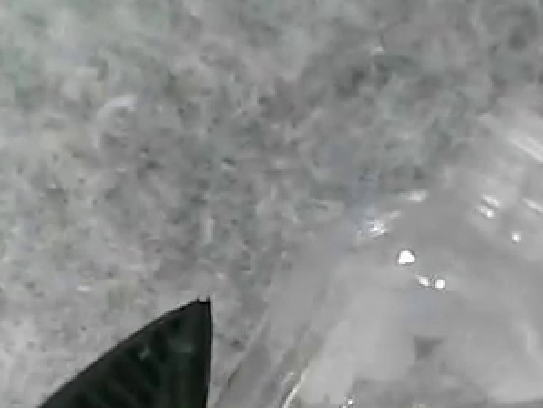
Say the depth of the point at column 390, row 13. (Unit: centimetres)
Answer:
Approximately 12.1 centimetres.
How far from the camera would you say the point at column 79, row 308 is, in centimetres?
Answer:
Approximately 13.7 centimetres.
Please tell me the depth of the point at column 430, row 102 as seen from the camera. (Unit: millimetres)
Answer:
Approximately 124 millimetres.
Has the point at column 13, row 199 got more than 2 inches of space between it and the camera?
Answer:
Yes.
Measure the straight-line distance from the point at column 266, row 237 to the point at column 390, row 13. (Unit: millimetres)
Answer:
Approximately 40 millimetres.
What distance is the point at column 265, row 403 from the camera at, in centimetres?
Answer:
Approximately 13.4 centimetres.
